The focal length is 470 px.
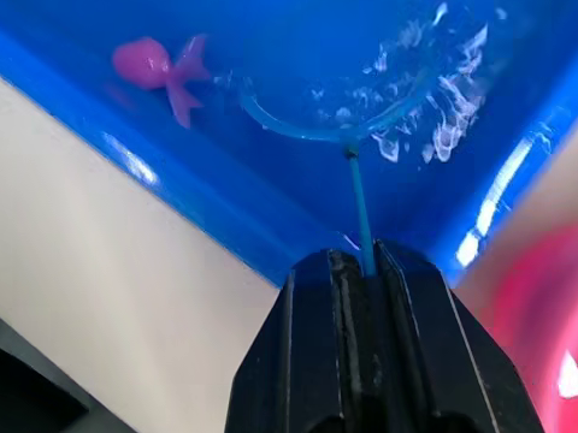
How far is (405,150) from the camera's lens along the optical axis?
16.2 centimetres

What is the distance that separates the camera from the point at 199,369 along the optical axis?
0.712ft

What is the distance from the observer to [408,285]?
0.228 feet

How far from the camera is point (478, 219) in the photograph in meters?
0.11

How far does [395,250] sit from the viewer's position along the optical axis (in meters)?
0.08

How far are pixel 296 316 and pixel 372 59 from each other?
0.12m

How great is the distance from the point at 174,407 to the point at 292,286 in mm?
177

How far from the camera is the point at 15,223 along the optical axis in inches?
9.04

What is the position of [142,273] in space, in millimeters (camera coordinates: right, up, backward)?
(-65, -26, -217)

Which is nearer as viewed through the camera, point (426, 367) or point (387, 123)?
point (426, 367)

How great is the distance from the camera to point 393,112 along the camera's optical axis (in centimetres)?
16.3

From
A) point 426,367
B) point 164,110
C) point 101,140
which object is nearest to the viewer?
point 426,367

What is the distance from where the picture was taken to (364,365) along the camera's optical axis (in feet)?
0.21

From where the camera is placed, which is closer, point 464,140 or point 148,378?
point 464,140

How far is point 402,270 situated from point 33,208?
0.20 metres

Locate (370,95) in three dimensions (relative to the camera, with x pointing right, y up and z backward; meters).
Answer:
(0.029, 0.043, -0.166)

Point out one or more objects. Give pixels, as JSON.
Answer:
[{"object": "net", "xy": [351, 114]}]

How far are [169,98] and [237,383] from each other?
0.13m
